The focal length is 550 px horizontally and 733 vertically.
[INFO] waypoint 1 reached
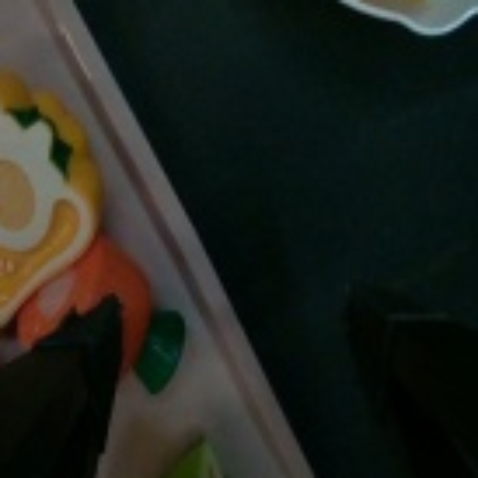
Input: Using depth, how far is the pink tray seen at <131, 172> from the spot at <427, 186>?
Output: 9.8 centimeters
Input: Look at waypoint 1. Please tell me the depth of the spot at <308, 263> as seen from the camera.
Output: 18.8 centimeters
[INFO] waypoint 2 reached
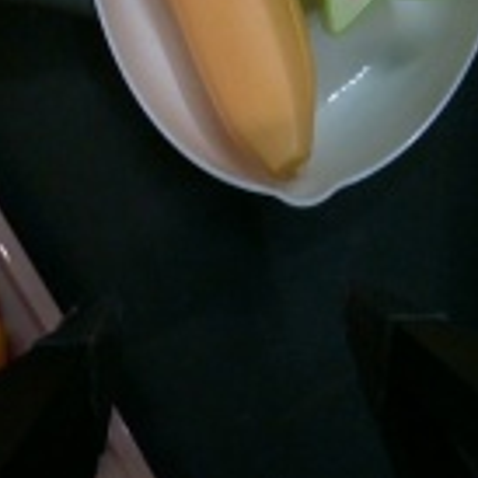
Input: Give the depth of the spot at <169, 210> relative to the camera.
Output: 18.4 centimeters
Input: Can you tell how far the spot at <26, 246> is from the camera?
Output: 17.9 centimeters
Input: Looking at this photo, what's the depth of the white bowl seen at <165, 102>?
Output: 14.9 centimeters
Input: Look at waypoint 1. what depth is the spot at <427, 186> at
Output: 18.5 centimeters
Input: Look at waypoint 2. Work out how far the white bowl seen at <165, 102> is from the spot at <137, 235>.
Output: 4.7 centimeters
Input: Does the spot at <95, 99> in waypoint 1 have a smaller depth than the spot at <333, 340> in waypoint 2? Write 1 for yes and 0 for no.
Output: 1
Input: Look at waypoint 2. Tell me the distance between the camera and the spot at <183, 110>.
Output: 15.1 centimeters
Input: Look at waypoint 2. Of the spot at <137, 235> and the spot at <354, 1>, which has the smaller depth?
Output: the spot at <354, 1>
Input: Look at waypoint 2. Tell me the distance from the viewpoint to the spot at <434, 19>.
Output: 16.7 centimeters
